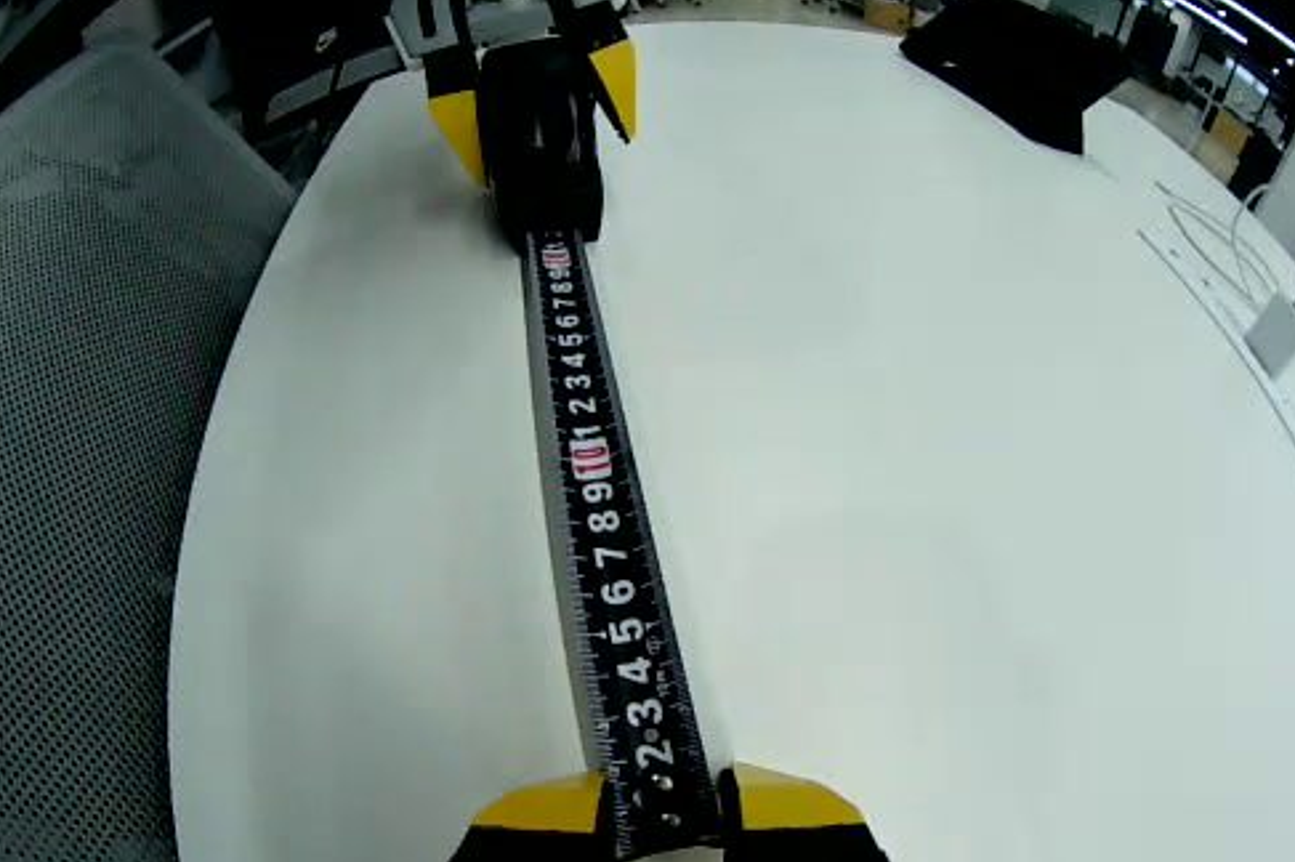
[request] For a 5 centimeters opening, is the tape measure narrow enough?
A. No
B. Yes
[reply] B
